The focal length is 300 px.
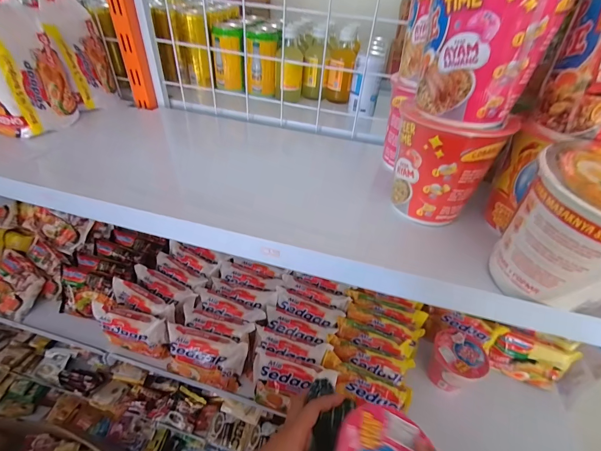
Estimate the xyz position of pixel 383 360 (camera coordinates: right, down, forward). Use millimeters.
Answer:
(147, 239, 530)

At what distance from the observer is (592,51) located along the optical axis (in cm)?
21.7

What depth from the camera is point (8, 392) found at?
1196 millimetres

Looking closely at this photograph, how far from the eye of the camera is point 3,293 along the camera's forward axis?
2.089ft

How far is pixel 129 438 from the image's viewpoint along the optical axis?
3.615 feet

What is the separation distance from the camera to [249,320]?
57.2cm

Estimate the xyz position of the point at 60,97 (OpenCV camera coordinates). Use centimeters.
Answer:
(-35.5, -18.9, 44.2)

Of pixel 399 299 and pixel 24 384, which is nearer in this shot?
pixel 399 299

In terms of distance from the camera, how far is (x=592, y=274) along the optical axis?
195 millimetres

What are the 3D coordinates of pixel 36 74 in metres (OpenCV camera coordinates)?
(-0.353, -0.202, 0.400)

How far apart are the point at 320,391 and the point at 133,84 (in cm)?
57.1

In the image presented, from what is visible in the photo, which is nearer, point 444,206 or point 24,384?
point 444,206

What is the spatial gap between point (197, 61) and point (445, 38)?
513 mm

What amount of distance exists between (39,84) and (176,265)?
0.39 m

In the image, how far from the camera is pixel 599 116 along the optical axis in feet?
0.75

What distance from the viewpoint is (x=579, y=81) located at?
0.23 m

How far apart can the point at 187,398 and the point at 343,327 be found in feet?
1.80

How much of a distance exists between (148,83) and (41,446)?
4.303 ft

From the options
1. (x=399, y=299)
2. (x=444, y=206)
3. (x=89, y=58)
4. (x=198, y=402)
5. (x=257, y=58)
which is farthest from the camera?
(x=198, y=402)

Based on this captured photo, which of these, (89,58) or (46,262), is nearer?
(89,58)

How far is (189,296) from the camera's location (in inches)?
23.37

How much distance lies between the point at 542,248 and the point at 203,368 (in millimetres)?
522

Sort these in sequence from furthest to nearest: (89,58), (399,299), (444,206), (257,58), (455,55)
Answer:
(399,299)
(257,58)
(89,58)
(444,206)
(455,55)
